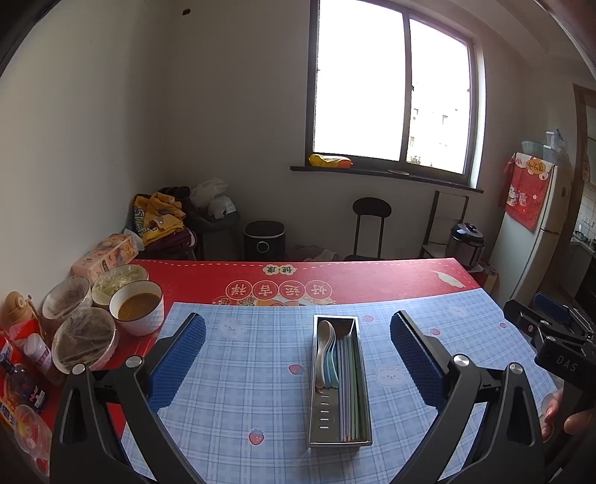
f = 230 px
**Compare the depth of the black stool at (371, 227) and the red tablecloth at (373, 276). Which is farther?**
The black stool.

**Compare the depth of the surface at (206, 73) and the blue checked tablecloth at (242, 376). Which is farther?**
The surface at (206, 73).

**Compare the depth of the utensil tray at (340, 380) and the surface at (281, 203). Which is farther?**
The surface at (281, 203).

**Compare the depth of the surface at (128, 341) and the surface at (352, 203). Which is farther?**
The surface at (352, 203).

